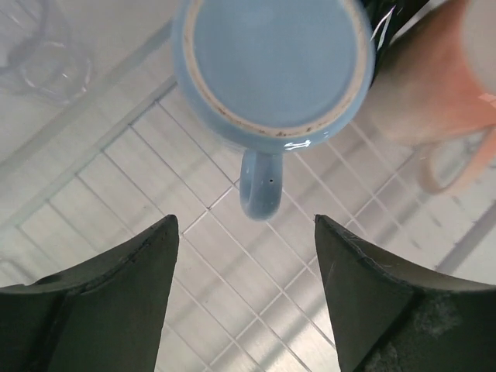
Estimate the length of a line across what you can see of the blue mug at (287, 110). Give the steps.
True size ≈ 8.0 cm
Edges: (194, 110), (357, 110)
Size in pixels = 357 - 194 = 163 px
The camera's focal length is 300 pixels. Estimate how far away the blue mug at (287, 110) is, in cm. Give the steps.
Depth = focal length × true size / size in pixels = 300 × 8.0 / 163 = 14.7 cm
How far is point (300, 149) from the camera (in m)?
0.146
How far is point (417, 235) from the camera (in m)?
0.291
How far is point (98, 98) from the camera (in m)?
0.258
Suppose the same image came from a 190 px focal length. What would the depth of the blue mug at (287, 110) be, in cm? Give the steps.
Depth = focal length × true size / size in pixels = 190 × 8.0 / 163 = 9.3 cm
